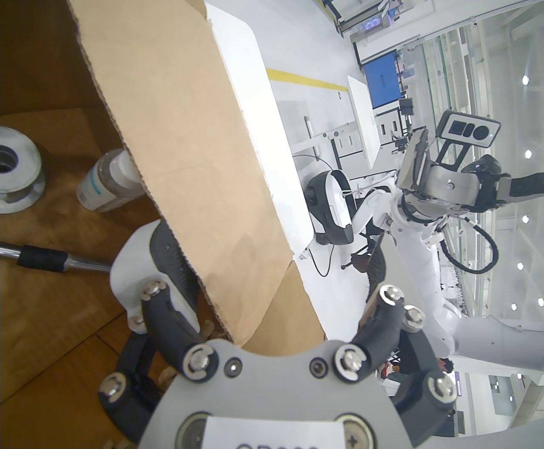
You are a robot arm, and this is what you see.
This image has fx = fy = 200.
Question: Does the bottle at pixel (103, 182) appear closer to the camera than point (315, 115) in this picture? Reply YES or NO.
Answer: YES.

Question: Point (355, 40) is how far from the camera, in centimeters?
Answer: About 450.7 cm.

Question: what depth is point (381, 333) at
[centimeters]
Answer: About 6.8 cm.

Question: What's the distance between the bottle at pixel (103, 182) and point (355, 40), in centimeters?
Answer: About 643.0 cm.

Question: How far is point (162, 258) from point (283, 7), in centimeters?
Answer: About 312.5 cm.

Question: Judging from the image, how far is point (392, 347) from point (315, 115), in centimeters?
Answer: About 280.0 cm.

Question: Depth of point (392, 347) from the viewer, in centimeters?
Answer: About 6.7 cm.

